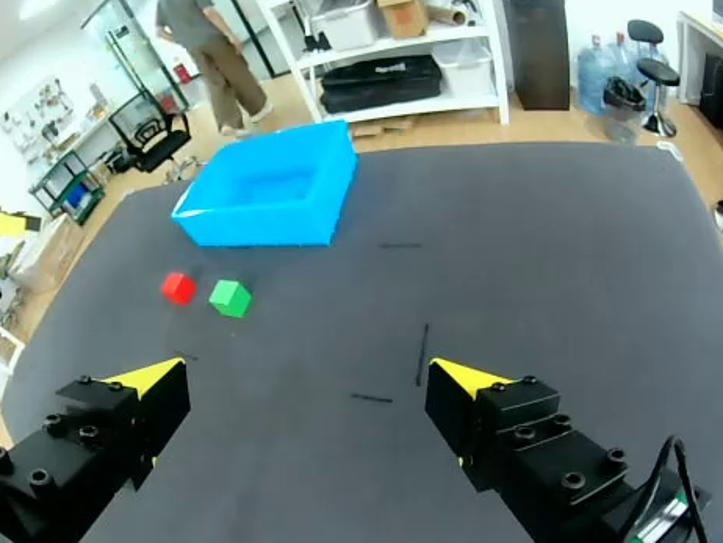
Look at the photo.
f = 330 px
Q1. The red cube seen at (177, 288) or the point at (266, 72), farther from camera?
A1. the point at (266, 72)

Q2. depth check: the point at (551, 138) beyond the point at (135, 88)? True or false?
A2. false

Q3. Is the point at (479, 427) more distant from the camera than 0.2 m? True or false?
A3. false

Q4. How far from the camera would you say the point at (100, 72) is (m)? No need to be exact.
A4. 2.6 m

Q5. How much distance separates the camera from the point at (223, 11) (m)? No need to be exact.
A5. 2.5 m

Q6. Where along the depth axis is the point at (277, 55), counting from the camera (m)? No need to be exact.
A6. 3.0 m

